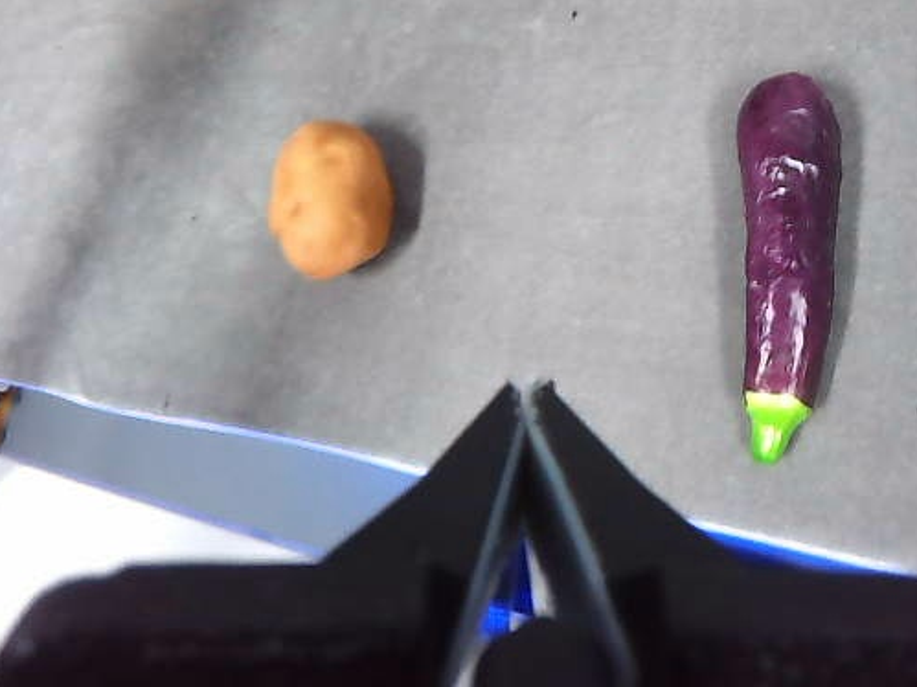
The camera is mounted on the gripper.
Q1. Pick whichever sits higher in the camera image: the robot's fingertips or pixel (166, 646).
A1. The robot's fingertips

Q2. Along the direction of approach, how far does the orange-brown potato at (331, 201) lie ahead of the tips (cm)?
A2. 28.9 centimetres

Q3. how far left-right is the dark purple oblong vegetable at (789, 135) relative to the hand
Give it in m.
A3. Right 0.108 metres

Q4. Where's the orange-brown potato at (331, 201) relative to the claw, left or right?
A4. Left

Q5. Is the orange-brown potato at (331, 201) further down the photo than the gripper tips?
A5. No

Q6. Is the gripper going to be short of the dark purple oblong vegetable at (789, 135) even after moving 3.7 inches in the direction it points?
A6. Yes

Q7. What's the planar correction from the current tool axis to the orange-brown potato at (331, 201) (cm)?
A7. Left 10.3 centimetres, down 6.1 centimetres

